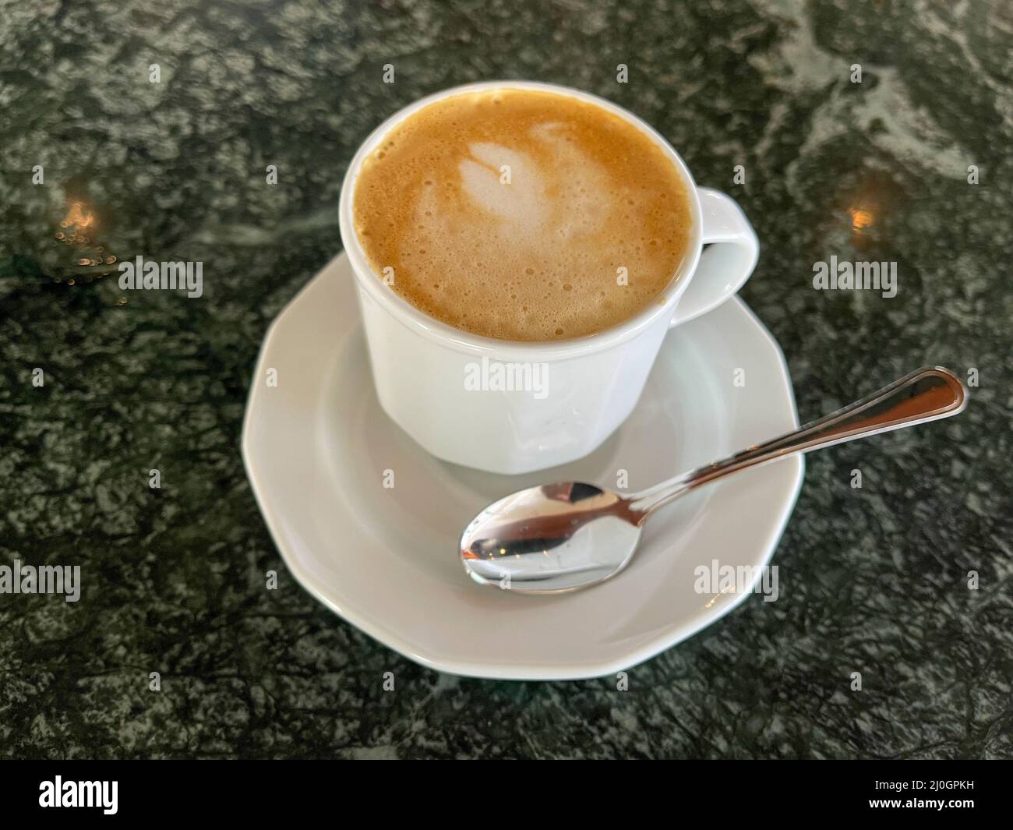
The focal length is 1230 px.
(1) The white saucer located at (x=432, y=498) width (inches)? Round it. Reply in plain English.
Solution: Roughly 5 inches.
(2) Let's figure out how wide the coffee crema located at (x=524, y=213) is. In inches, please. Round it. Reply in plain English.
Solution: The coffee crema located at (x=524, y=213): about 3 inches.
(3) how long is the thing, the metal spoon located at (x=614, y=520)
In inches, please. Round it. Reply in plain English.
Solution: It measures roughly 5 inches.
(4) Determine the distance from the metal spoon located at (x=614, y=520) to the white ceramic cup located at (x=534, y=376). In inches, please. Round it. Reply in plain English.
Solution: About 2 inches apart.
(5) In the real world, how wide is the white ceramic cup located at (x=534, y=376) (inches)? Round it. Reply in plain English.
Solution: Roughly 4 inches.
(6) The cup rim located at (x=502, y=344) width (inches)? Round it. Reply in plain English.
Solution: Somewhere near 3 inches.
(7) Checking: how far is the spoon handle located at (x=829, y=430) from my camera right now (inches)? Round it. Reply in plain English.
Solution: Roughly 12 inches.
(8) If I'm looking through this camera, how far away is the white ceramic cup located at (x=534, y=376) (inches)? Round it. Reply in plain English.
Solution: That's 11 inches.
